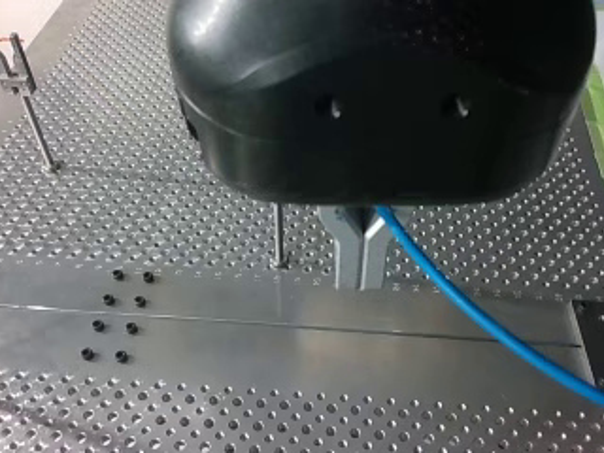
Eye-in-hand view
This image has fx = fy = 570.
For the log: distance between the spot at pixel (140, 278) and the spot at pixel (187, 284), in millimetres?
Approximately 48 mm.
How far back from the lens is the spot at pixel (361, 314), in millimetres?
Approximately 545 mm.
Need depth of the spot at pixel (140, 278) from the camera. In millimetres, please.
Approximately 574 mm.
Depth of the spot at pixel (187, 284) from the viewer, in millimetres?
Approximately 570 mm.
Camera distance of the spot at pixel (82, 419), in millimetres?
Approximately 471 mm.
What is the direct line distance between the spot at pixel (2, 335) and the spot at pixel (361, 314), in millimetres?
Approximately 329 mm.
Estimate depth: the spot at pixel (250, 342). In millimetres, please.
Approximately 524 mm.
